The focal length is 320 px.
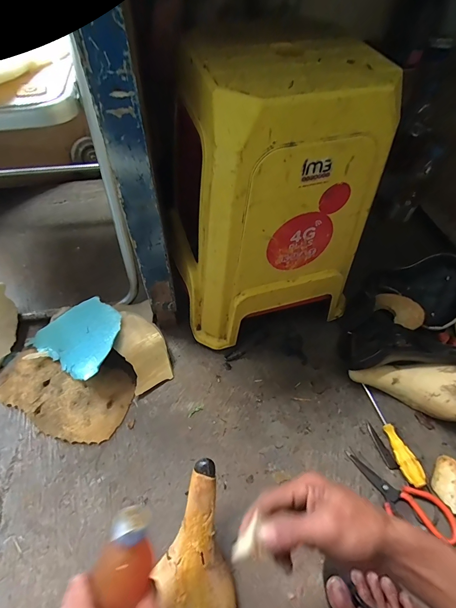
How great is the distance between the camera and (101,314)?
651 mm

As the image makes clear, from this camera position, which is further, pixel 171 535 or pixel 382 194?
pixel 382 194

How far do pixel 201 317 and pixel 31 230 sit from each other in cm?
57.0

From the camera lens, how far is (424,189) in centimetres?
83.8

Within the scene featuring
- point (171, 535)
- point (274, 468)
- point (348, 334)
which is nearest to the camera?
point (171, 535)

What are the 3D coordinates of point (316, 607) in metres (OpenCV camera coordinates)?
(0.134, 0.462, 0.492)

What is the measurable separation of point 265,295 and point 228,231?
15.9cm

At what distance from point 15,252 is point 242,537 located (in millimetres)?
842

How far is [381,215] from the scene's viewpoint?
94.3 cm

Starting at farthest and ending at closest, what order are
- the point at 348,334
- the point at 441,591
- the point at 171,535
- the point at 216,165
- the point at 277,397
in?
the point at 348,334 → the point at 277,397 → the point at 171,535 → the point at 216,165 → the point at 441,591

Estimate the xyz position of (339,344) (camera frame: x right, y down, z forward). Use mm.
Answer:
(252, 91, 728)

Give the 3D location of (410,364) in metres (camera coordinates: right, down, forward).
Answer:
(0.366, 0.121, 0.649)

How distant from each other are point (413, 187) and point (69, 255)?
92.5 centimetres

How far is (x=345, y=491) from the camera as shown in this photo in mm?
313

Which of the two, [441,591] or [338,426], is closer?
[441,591]

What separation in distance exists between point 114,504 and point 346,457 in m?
0.419

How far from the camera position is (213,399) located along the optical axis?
65.5 cm

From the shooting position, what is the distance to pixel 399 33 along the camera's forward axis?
2.335 ft

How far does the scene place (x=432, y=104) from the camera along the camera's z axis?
758 mm

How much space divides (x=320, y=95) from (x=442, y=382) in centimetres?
55.7

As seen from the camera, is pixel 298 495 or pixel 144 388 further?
pixel 144 388

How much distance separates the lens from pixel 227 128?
1.266 feet

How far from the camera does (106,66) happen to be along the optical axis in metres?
0.352
